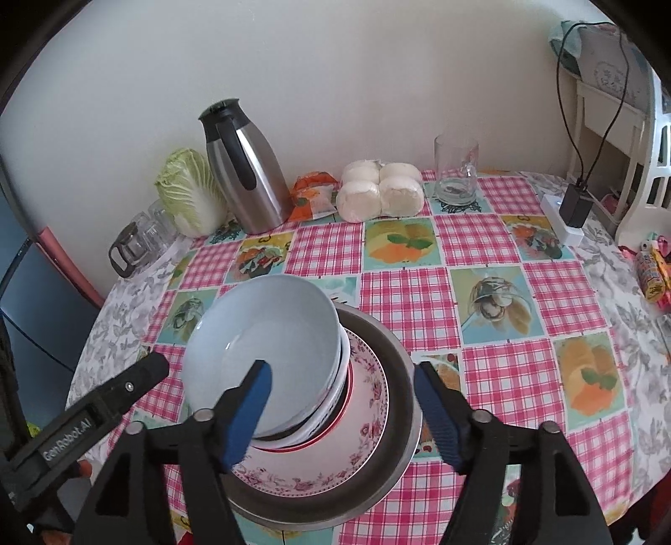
The cabbage seen at (188, 193) — depth? Round it.
Roughly 0.43 m.
The pink floral plate seen at (369, 419) — depth? Round it.
Roughly 0.21 m.
The light blue bowl seen at (263, 348) — depth? Round it.
Roughly 0.17 m.
The orange packet seen at (312, 194) — depth? Round it.
Roughly 0.45 m.
The metal basin seen at (402, 377) — depth? Round it.
Roughly 0.21 m.
The steel thermos jug seen at (248, 172) — depth? Round it.
Roughly 0.35 m.
So is the point at (176, 138) further from the camera than 1.2 m, would you say?
nope
what is distance of the point at (388, 203) to the camera
Round it.
That's 0.40 m.
